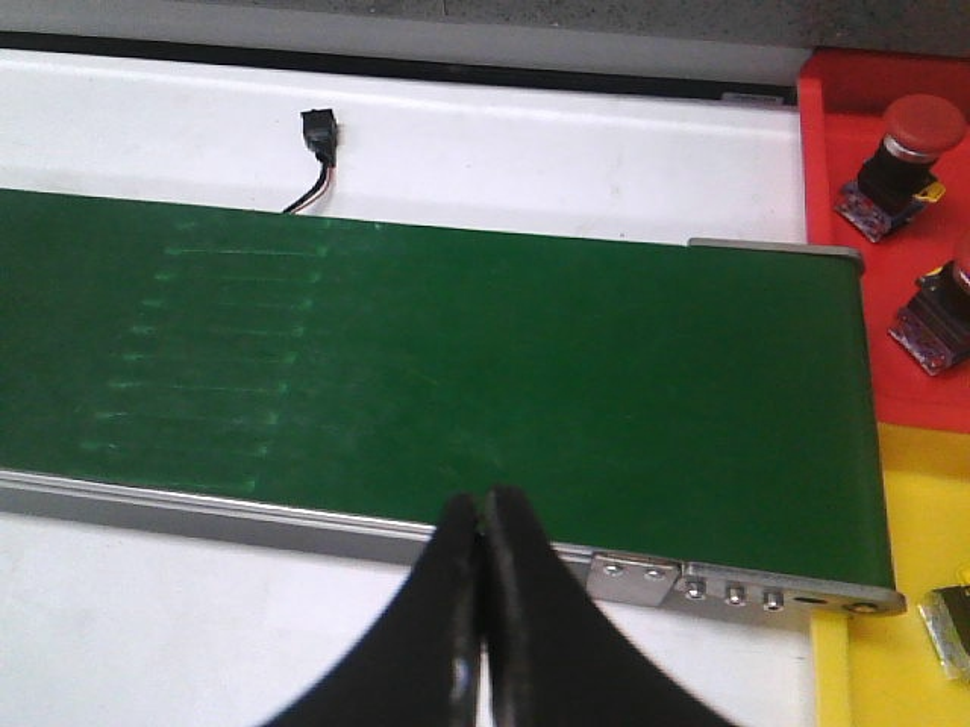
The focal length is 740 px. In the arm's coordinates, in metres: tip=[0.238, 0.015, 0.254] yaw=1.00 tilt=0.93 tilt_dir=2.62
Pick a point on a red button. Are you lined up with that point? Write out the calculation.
Red button: at (925, 121)
Where the gripper would land if it went straight down: (534, 704)
Gap right in the picture ≈ 0.203 m
Gap up in the picture ≈ 0.253 m
Picture right, in the arm's axes = (cos(yaw), sin(yaw)) = (cos(1.00), sin(1.00)) = (0.540, 0.841)
Picture up, in the arm's axes = (-sin(yaw), cos(yaw)) = (-0.841, 0.540)
Move = gap right * picture right + gap up * picture up = 0.203 * (0.540, 0.841) + 0.253 * (-0.841, 0.540) = (-0.103, 0.307) m
New position = tip + move = (0.238, 0.015) + (-0.103, 0.307) = (0.135, 0.322) m
Length of the move = sqrt((-0.103)^2 + 0.307^2) = 0.324 m
Lined up (within 0.02 m)? 0.324 >= 0.02, so no
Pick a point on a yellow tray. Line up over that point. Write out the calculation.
Yellow tray: at (881, 677)
Where the gripper would land if it went straight down: (534, 704)
Gap right in the picture ≈ 0.145 m
Gap up in the picture ≈ 0.017 m
Picture right, in the arm's axes = (cos(yaw), sin(yaw)) = (cos(1.00), sin(1.00)) = (0.540, 0.841)
Picture up, in the arm's axes = (-sin(yaw), cos(yaw)) = (-0.841, 0.540)
Move = gap right * picture right + gap up * picture up = 0.145 * (0.540, 0.841) + 0.017 * (-0.841, 0.540) = (0.064, 0.131) m
New position = tip + move = (0.238, 0.015) + (0.064, 0.131) = (0.302, 0.146) m
Length of the move = sqrt(0.064^2 + 0.131^2) = 0.146 m
Lined up already (within 0.02 m)? 0.146 >= 0.02, so no
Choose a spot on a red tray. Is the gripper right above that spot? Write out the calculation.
Red tray: at (846, 87)
Where the gripper would land if it went straight down: (534, 704)
Gap right in the picture ≈ 0.204 m
Gap up in the picture ≈ 0.341 m
Picture right, in the arm's axes = (cos(yaw), sin(yaw)) = (cos(1.00), sin(1.00)) = (0.540, 0.841)
Picture up, in the arm's axes = (-sin(yaw), cos(yaw)) = (-0.841, 0.540)
Move = gap right * picture right + gap up * picture up = 0.204 * (0.540, 0.841) + 0.341 * (-0.841, 0.540) = (-0.177, 0.356) m
New position = tip + move = (0.238, 0.015) + (-0.177, 0.356) = (0.061, 0.371) m
Length of the move = sqrt((-0.177)^2 + 0.356^2) = 0.398 m
Lined up (within 0.02 m)? 0.398 >= 0.02, so no
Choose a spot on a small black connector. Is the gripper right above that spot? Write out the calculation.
Small black connector: at (319, 121)
Where the gripper would land if it went straight down: (534, 704)
Gap right in the picture ≈ -0.123 m
Gap up in the picture ≈ 0.347 m
Picture right, in the arm's axes = (cos(yaw), sin(yaw)) = (cos(1.00), sin(1.00)) = (0.540, 0.841)
Picture up, in the arm's axes = (-sin(yaw), cos(yaw)) = (-0.841, 0.540)
Move = gap right * picture right + gap up * picture up = -0.123 * (0.540, 0.841) + 0.347 * (-0.841, 0.540) = (-0.358, 0.084) m
New position = tip + move = (0.238, 0.015) + (-0.358, 0.084) = (-0.120, 0.099) m
Length of the move = sqrt((-0.358)^2 + 0.084^2) = 0.368 m
Lined up (within 0.02 m)? 0.368 >= 0.02, so no
